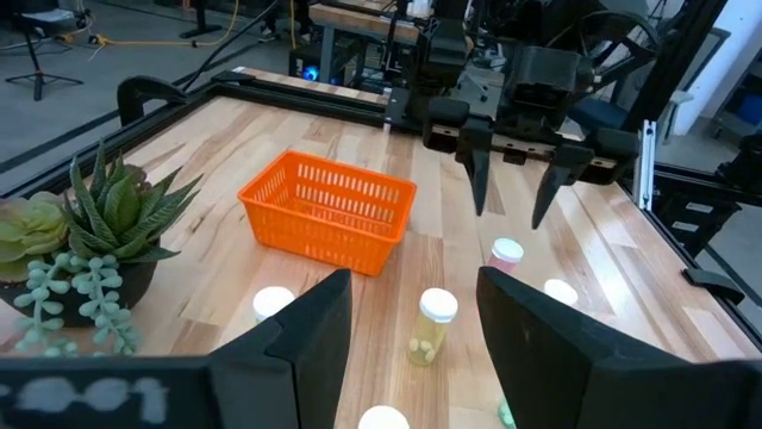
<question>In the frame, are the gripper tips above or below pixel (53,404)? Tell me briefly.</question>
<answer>In the frame, the gripper tips are above pixel (53,404).</answer>
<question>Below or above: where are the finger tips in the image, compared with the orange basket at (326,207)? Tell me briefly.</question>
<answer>The finger tips appear below the orange basket at (326,207) in the image.</answer>
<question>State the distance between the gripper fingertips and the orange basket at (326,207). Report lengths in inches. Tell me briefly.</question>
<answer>roughly 13.6 in</answer>
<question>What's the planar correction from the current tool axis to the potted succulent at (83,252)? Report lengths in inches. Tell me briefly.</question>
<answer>Shift 7.7 in left and 1.8 in down.</answer>
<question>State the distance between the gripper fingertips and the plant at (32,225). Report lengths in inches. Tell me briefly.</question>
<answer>roughly 10.4 in</answer>
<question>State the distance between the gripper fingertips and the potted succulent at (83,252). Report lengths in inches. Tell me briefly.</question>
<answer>roughly 9.1 in</answer>
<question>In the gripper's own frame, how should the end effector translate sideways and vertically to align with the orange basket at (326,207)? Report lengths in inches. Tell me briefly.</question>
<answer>Go 3.0 in left and 3.4 in down.</answer>
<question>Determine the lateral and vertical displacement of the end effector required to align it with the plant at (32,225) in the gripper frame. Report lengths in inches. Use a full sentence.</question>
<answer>It's 9.1 in left and 1.2 in down in the gripper's frame.</answer>
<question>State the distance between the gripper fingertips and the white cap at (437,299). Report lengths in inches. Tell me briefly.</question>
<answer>roughly 6.7 in</answer>
